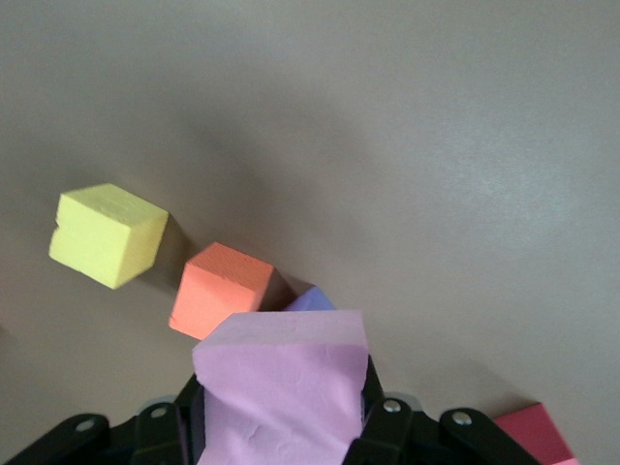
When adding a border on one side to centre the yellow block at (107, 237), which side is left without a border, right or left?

right

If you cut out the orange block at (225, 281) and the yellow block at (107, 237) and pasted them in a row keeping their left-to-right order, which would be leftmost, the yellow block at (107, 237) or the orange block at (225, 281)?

the yellow block

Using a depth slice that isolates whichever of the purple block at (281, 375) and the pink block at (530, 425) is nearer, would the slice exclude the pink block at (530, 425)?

yes

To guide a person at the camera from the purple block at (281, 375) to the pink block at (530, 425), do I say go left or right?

right

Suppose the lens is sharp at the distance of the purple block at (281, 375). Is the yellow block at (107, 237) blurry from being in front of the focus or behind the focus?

behind the focus

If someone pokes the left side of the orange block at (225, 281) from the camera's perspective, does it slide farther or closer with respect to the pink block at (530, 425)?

closer

